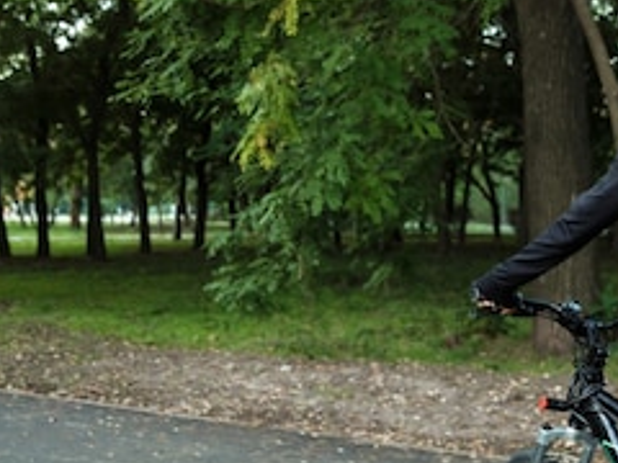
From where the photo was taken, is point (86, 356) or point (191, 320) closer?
point (86, 356)

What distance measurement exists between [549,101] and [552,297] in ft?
6.63

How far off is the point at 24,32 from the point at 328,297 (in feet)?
48.7

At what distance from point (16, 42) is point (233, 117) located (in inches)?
639

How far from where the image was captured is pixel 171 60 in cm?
1126

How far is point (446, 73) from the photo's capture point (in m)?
12.0

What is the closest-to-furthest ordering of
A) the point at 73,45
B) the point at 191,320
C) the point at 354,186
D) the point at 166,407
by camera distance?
1. the point at 166,407
2. the point at 354,186
3. the point at 191,320
4. the point at 73,45

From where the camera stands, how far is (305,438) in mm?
7318

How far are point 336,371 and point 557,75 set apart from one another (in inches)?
148

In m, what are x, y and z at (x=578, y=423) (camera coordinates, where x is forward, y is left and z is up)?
(3.41, -0.85, -0.61)

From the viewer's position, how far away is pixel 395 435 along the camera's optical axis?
7.45 meters

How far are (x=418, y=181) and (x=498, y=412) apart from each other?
4.00m

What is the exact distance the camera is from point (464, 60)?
43.1ft

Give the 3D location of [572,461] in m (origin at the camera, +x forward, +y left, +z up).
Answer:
(3.42, -0.84, -0.73)

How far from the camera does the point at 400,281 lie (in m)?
14.5

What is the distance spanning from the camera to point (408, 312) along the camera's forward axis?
47.0 feet

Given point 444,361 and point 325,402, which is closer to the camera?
point 325,402

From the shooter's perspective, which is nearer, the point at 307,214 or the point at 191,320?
the point at 307,214

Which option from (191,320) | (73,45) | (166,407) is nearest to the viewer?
(166,407)

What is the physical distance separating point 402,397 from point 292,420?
1132 mm

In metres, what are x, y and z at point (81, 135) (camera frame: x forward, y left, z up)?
(30.79, 5.90, 2.49)

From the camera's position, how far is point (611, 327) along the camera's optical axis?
331 centimetres

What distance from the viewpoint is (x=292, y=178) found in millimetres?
10192
